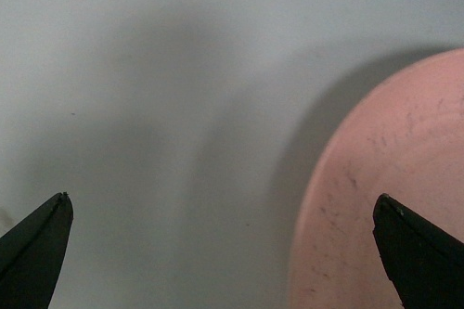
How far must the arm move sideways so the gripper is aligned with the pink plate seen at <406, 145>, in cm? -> Approximately 9.7cm right.
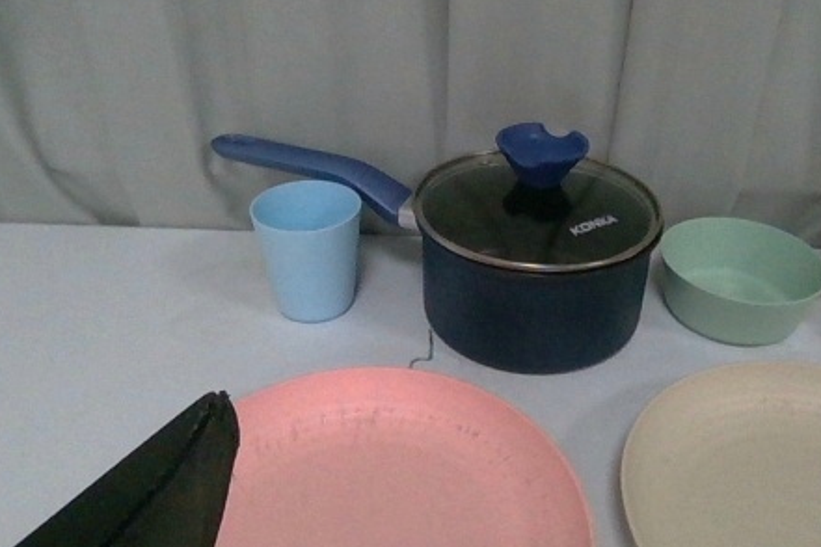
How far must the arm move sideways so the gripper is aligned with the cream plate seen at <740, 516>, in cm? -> Approximately 14.4cm right.
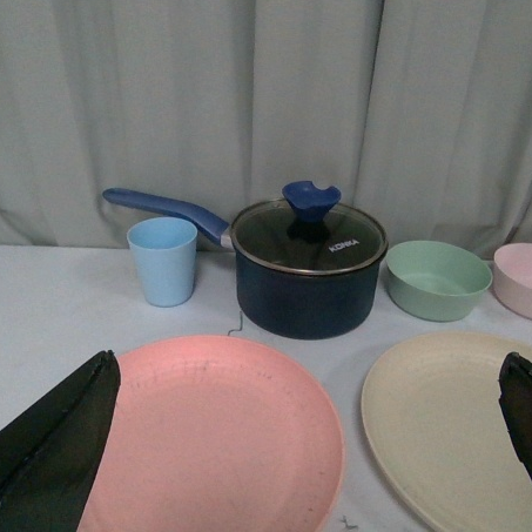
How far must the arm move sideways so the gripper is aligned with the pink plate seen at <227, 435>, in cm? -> Approximately 3.4cm left.
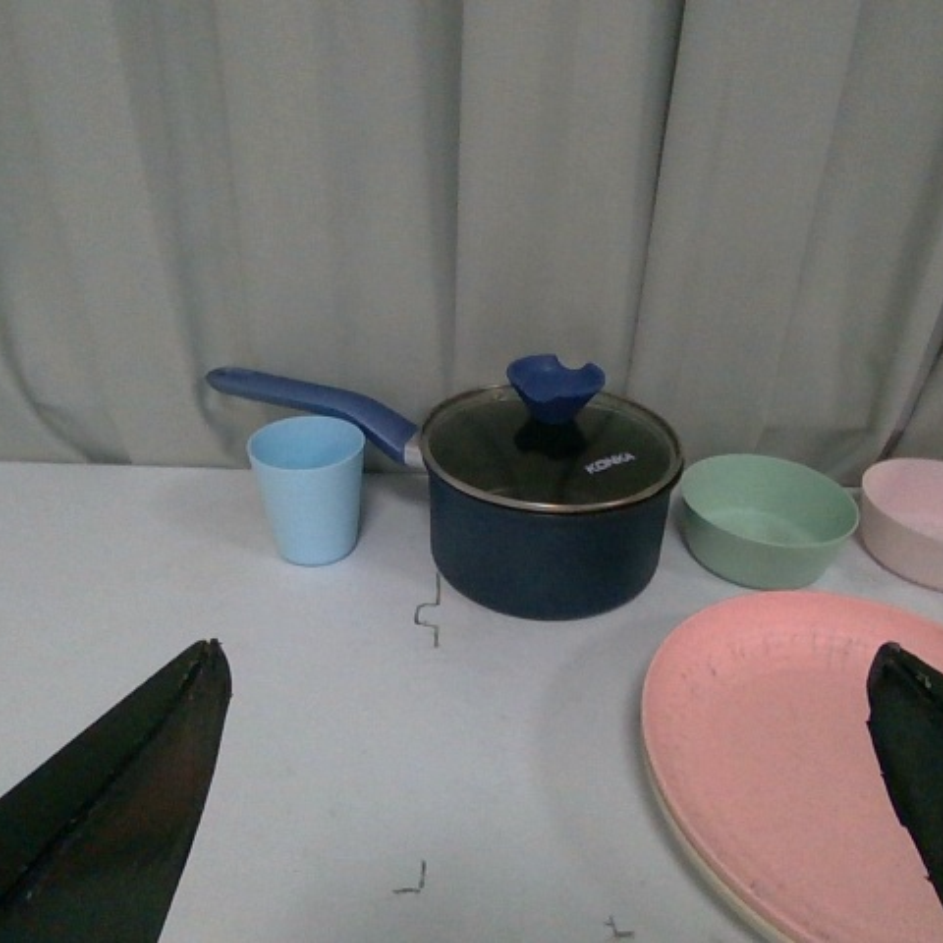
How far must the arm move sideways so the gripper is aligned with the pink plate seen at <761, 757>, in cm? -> Approximately 14.4cm right.
